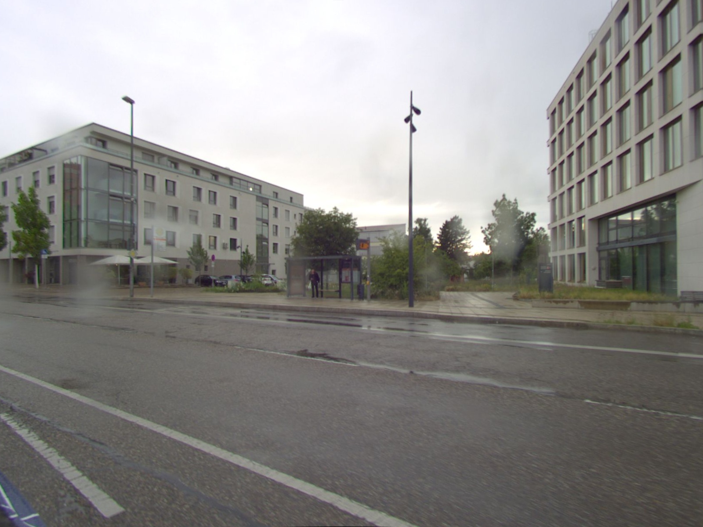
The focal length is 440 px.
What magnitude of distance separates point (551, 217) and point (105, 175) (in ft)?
165

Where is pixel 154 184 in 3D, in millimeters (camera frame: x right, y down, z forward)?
(-22838, -8866, 50145)

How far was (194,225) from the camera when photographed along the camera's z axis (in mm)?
56379

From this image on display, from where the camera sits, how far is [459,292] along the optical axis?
4497 cm

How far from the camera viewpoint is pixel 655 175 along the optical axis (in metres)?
26.4

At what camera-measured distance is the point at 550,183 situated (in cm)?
5158

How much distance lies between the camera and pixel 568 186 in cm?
4429

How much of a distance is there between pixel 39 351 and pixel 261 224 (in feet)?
207

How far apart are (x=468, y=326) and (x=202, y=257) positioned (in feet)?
141

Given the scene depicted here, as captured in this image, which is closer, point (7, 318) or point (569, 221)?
point (7, 318)

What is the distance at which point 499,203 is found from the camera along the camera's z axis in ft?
139

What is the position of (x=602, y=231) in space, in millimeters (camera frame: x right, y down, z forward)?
(21687, -2716, 38423)

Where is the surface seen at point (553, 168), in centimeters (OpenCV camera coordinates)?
(2273, -1042, 4990)

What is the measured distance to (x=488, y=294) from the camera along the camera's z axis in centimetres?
4134

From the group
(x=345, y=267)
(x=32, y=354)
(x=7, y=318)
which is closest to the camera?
(x=32, y=354)

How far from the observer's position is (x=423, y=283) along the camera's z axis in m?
26.5

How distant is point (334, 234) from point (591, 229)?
23761 millimetres

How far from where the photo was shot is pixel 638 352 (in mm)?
7288

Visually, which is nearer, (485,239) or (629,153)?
(629,153)

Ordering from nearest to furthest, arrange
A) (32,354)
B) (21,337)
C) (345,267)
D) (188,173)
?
(32,354), (21,337), (345,267), (188,173)

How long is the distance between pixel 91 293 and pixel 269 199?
4040 centimetres

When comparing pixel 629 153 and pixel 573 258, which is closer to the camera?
pixel 629 153

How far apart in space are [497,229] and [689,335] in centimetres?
3445
